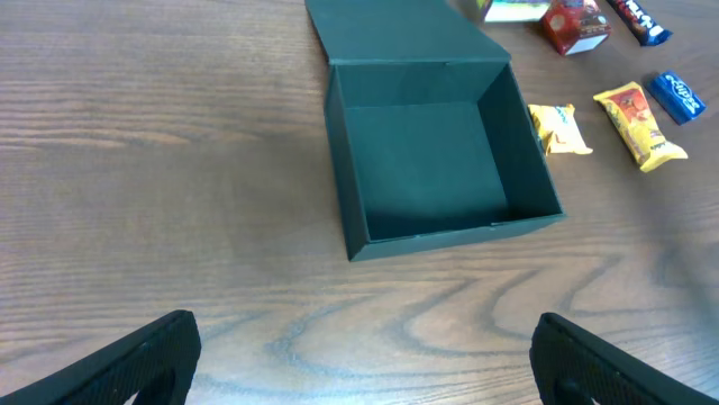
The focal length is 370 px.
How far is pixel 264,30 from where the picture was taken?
Approximately 44.4 cm.

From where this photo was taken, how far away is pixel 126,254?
Approximately 33.4 cm.

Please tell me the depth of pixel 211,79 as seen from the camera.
Approximately 40.9 cm.

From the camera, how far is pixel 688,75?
Approximately 56.2 cm.

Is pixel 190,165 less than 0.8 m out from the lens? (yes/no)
Yes.

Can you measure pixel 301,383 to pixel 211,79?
Approximately 33.3 cm.

